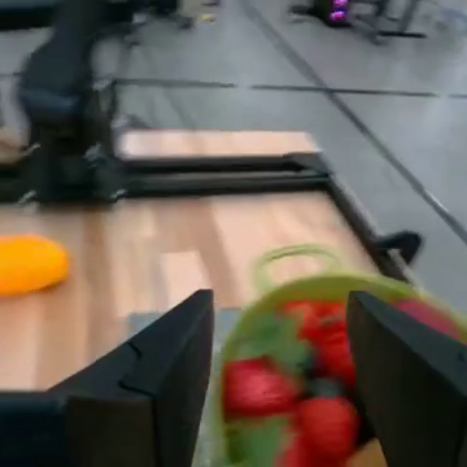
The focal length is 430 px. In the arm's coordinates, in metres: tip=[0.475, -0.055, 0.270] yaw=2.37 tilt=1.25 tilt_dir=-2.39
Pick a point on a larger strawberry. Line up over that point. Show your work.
Larger strawberry: at (260, 391)
Going straight down, the gripper lands at: (240, 444)
Offset right in the image ≈ 0.006 m
Offset up in the image ≈ 0.018 m
Image right, in the arm's axes = (cos(yaw), sin(yaw)) = (cos(2.37), sin(2.37)) = (-0.717, 0.697)
Image up, in the arm's axes = (-sin(yaw), cos(yaw)) = (-0.697, -0.717)
Move = offset right * image right + offset up * image up = 0.006 * (-0.717, 0.697) + 0.018 * (-0.697, -0.717) = (-0.017, -0.009) m
New position = tip + move = (0.475, -0.055) + (-0.017, -0.009) = (0.458, -0.064) m
Length of the move = sqrt((-0.017)^2 + (-0.009)^2) = 0.019 m
Lined up before moving (within 0.02 m)? 0.019 < 0.02, so yes
